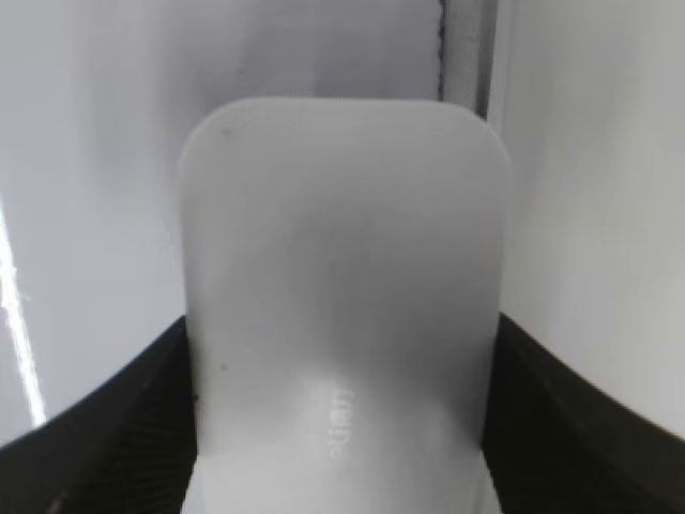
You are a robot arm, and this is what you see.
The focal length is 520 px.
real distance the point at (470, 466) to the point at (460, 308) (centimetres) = 4
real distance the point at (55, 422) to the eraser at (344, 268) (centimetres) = 5
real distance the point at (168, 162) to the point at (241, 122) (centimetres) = 8
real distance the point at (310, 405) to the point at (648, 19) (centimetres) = 14
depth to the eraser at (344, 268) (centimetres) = 10
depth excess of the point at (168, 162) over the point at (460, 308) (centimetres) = 6
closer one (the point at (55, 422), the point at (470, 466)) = point at (55, 422)
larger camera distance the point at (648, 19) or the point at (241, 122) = point at (648, 19)
